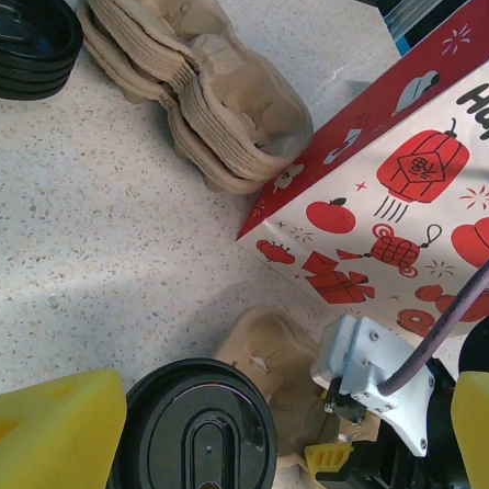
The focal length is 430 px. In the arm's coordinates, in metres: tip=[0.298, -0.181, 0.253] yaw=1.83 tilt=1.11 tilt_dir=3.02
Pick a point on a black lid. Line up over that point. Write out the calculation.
Black lid: pixel (200, 428)
Going straight down, the gripper lands at: (61, 440)
Error right in the picture ≈ 0.037 m
Error up in the picture ≈ 0.003 m
Picture right, in the arm's axes = (cos(yaw), sin(yaw)) = (cos(1.83), sin(1.83)) = (-0.256, 0.967)
Picture up, in the arm's axes = (-sin(yaw), cos(yaw)) = (-0.967, -0.256)
Move = error right × picture right + error up × picture up = 0.037 × (-0.256, 0.967) + 0.003 × (-0.967, -0.256) = (-0.012, 0.035) m
Target = tip + move = (0.298, -0.181) + (-0.012, 0.035) = (0.286, -0.146) m
Length of the move = √((-0.012)² + 0.035²) = 0.037 m
Lined up already (within 0.02 m)? 0.037 ≥ 0.02, so no
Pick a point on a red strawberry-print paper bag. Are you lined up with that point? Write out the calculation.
Red strawberry-print paper bag: pixel (439, 165)
Going straight down, the gripper lands at: (61, 440)
Error right in the picture ≈ 0.143 m
Error up in the picture ≈ 0.153 m
Picture right, in the arm's axes = (cos(yaw), sin(yaw)) = (cos(1.83), sin(1.83)) = (-0.256, 0.967)
Picture up, in the arm's axes = (-sin(yaw), cos(yaw)) = (-0.967, -0.256)
Move = error right × picture right + error up × picture up = 0.143 × (-0.256, 0.967) + 0.153 × (-0.967, -0.256) = (-0.185, 0.099) m
Target = tip + move = (0.298, -0.181) + (-0.185, 0.099) = (0.113, -0.082) m
Length of the move = √((-0.185)² + 0.099²) = 0.210 m
Lined up (within 0.02 m)? 0.210 ≥ 0.02, so no
